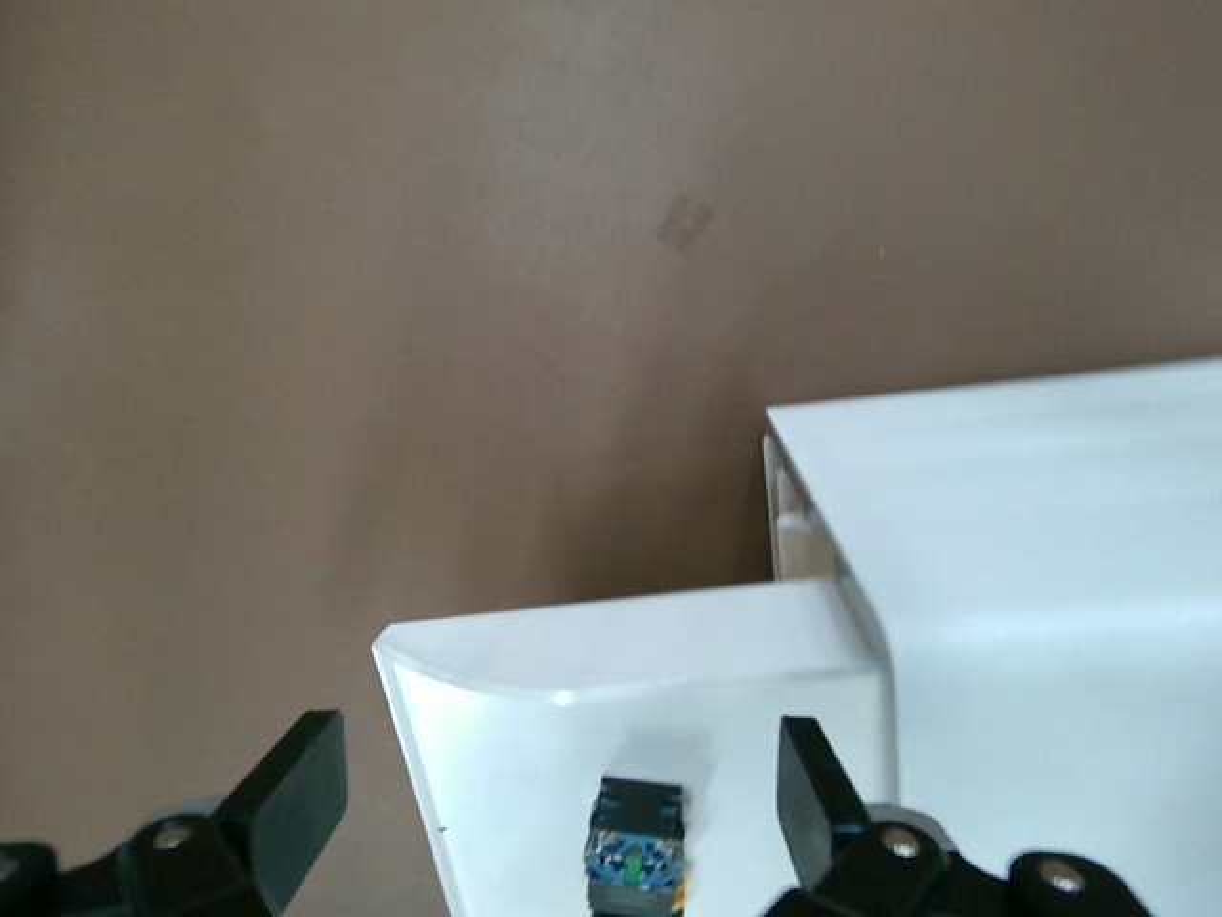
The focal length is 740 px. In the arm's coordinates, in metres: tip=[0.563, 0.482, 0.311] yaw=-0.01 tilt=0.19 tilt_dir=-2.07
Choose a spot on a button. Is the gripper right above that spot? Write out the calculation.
Button: at (634, 858)
Where the gripper would land: (638, 416)
Offset right in the image ~ 0.010 m
Offset up in the image ~ -0.116 m
Image right, in the arm's axes = (cos(yaw), sin(yaw)) = (cos(-0.01), sin(-0.01)) = (1.000, -0.010)
Image up, in the arm's axes = (-sin(yaw), cos(yaw)) = (0.010, 1.000)
Move = offset right * image right + offset up * image up = 0.010 * (1.000, -0.010) + (-0.116) * (0.010, 1.000) = (0.009, -0.116) m
Goal = tip + move = (0.563, 0.482) + (0.009, -0.116) = (0.572, 0.366) m
Distance to move = sqrt(0.009**2 + (-0.116)**2) = 0.116 m
Lined up (within 0.02 m)? 0.116 >= 0.02, so no
